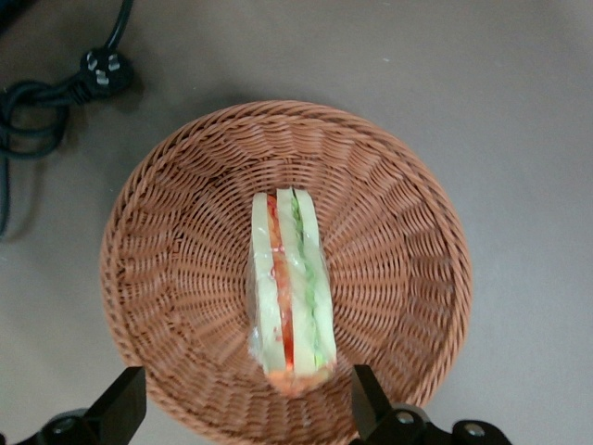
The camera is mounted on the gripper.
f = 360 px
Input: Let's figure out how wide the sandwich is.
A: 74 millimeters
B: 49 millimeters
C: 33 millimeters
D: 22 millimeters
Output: B
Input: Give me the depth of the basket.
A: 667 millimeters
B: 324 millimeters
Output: B
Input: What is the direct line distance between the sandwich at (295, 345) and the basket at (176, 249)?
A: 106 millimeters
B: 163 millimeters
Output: B
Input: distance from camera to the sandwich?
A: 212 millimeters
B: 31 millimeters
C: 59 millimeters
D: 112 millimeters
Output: A
